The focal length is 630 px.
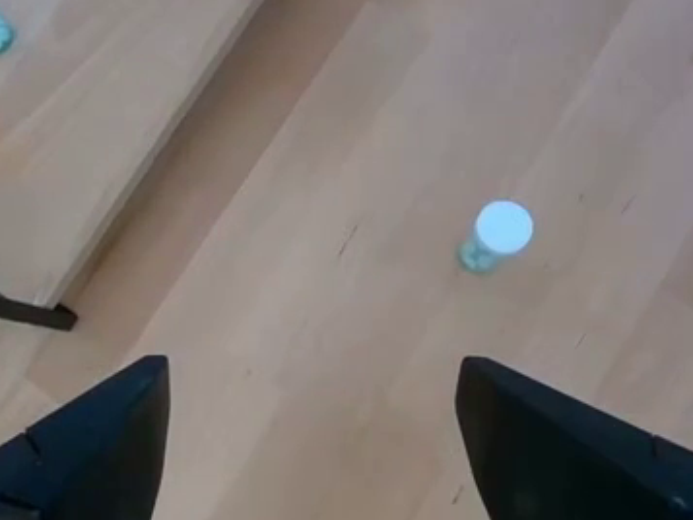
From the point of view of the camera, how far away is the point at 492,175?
1.283ft

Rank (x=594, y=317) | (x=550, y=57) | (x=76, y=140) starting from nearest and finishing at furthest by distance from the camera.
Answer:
(x=76, y=140), (x=594, y=317), (x=550, y=57)

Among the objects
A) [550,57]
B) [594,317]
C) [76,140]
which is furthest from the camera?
[550,57]

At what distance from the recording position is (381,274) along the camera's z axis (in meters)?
0.38

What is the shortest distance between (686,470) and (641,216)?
345 millimetres

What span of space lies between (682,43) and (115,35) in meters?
0.34

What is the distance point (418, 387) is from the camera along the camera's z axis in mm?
363

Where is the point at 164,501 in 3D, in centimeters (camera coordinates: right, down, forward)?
(-10.5, 14.0, 34.5)

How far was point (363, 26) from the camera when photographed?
0.41 meters

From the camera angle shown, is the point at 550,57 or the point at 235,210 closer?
the point at 235,210

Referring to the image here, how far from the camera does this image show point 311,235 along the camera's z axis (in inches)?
14.99

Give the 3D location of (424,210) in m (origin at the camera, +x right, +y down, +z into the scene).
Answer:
(0.044, -0.029, 0.386)

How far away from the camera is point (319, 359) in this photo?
36.5 centimetres

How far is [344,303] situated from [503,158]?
0.423ft

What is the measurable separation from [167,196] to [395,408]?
7.37 inches

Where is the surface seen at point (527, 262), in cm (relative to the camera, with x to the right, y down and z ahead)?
(10.2, 0.2, 38.0)

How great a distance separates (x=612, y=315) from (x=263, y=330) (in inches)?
7.76

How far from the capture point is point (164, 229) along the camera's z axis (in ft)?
1.24

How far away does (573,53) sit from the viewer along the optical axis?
0.41 meters

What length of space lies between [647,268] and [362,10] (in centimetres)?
23.1

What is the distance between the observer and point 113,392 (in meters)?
0.09

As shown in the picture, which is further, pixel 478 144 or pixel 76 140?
pixel 478 144

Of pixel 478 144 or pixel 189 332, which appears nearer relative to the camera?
pixel 189 332
